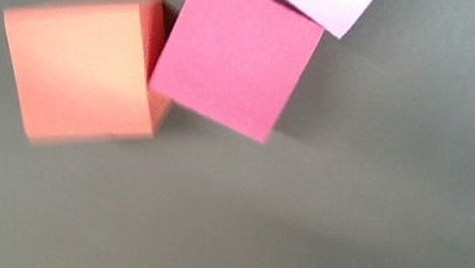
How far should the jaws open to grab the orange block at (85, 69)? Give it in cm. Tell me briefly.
The real width of the orange block at (85, 69) is roughly 6.5cm.

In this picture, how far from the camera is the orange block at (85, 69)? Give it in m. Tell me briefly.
The orange block at (85, 69) has a depth from the camera of 0.229m.

